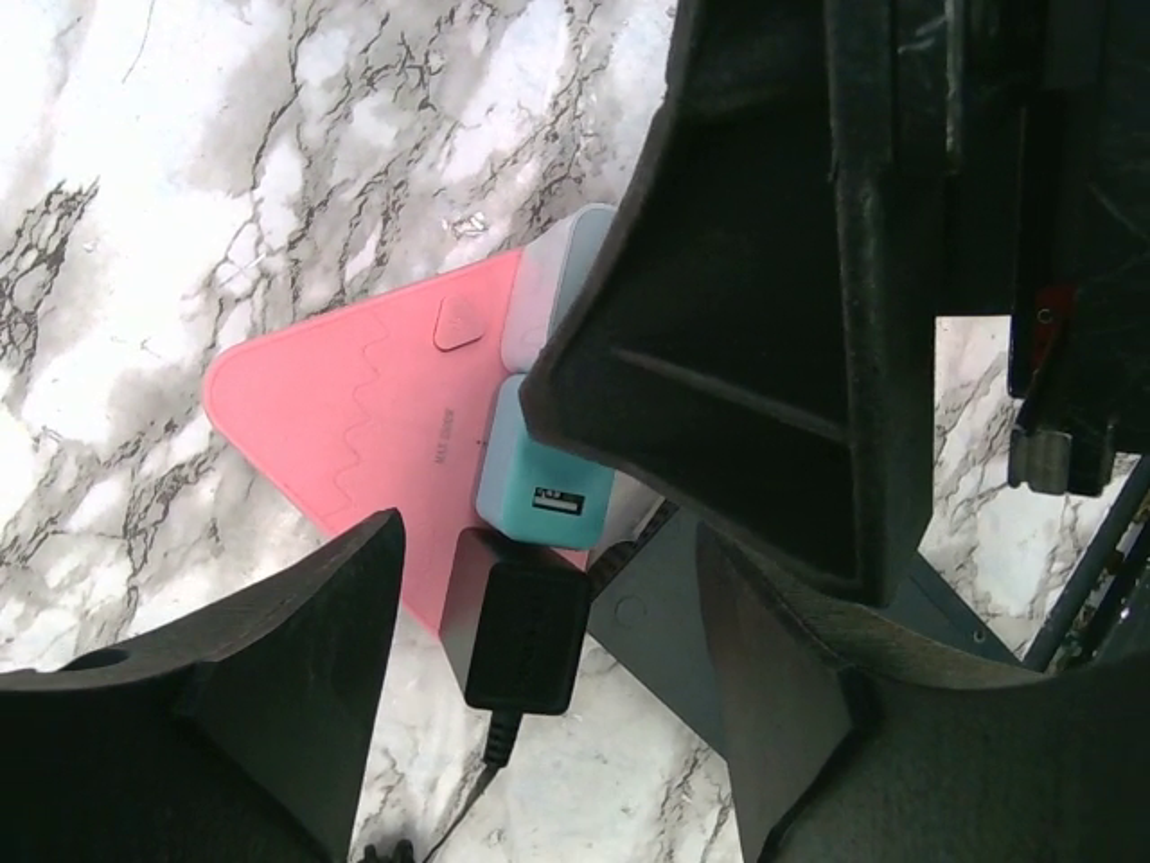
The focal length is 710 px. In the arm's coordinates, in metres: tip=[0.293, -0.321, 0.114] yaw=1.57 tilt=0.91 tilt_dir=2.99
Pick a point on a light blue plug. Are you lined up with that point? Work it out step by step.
Light blue plug: pixel (545, 495)
Spot straight below the gripper: (538, 522)
Gap right in the picture ≈ 0.001 m
Gap up in the picture ≈ 0.006 m
Picture right, in the arm's axes = (cos(yaw), sin(yaw)) = (cos(1.57), sin(1.57)) = (0.001, 1.000)
Picture up, in the arm's axes = (-sin(yaw), cos(yaw)) = (-1.000, 0.001)
Move = gap right * picture right + gap up * picture up = 0.001 * (0.001, 1.000) + 0.006 * (-1.000, 0.001) = (-0.006, 0.001) m
Target = tip + move = (0.293, -0.321) + (-0.006, 0.001) = (0.287, -0.320) m
Length of the move = sqrt((-0.006)^2 + 0.001^2) = 0.006 m
Lined up (within 0.02 m)? 0.006 < 0.02, so yes
